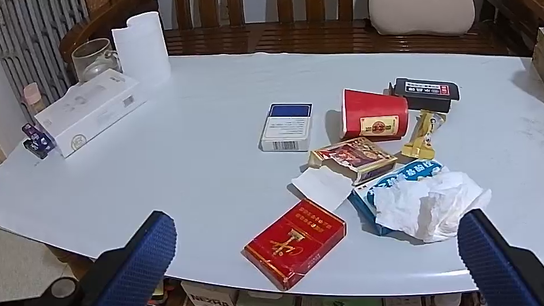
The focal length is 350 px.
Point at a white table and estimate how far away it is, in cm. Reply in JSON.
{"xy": [145, 176], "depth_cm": 43.1}
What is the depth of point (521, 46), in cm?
120.4
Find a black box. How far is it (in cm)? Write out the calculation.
Position in the image: (425, 95)
Opposite edges: (389, 92), (459, 99)
Span in the image = sqrt((459 - 389)^2 + (99 - 92)^2) = 70 px
Actual span: about 10.6 cm
Distance from the camera = focal length * actual span / span in the image = 350 * 10.6 / 70 = 53.0 cm
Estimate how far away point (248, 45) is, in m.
1.305
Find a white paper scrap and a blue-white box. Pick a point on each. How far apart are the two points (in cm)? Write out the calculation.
White paper scrap: at (322, 187), depth: about 39.5 cm
Blue-white box: at (285, 126), depth: about 47.5 cm
Difference in the image plane: about 8.1 cm
Depth difference = 47.5 - 39.5 = 8.0 cm
Distance = sqrt(difference in the image plane^2 + depth difference^2) = sqrt(8.1^2 + 8.0^2) = 11.4 cm
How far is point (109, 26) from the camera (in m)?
1.144
